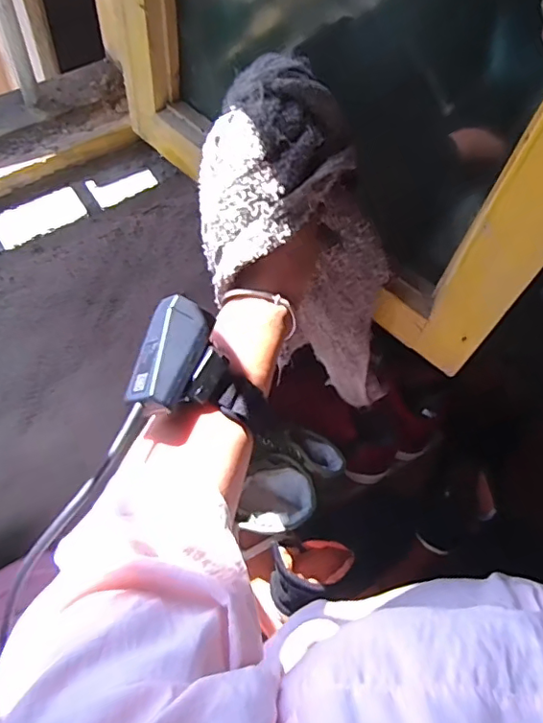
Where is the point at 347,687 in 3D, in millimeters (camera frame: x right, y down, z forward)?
(29, 124, 206)

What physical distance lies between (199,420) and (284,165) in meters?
0.166

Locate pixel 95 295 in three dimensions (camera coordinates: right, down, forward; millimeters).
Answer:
(-196, -73, 604)

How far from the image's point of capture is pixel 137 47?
44.9cm

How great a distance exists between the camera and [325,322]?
0.459m

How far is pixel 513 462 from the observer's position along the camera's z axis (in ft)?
3.052

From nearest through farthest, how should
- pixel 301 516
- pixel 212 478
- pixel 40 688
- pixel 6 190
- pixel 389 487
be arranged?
pixel 40 688
pixel 212 478
pixel 6 190
pixel 301 516
pixel 389 487

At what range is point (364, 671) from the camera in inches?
8.37

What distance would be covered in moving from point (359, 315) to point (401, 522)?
0.488 m

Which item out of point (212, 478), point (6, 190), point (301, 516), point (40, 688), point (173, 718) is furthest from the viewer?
point (301, 516)

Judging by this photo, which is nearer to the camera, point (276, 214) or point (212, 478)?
point (212, 478)

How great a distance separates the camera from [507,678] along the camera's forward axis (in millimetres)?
194

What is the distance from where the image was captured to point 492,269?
34.3 centimetres

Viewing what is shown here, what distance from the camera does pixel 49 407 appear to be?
703mm

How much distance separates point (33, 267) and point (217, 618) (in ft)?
1.301

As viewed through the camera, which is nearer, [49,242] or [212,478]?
[212,478]

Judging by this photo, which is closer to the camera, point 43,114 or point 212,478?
point 212,478

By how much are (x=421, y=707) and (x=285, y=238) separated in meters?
0.260

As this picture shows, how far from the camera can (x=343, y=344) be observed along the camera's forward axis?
18.32 inches

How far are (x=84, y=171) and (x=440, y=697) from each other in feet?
1.711

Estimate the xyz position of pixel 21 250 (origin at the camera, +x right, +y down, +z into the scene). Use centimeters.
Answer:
(-22.7, -10.1, 49.2)

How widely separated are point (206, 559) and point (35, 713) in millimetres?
105

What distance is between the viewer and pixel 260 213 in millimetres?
342
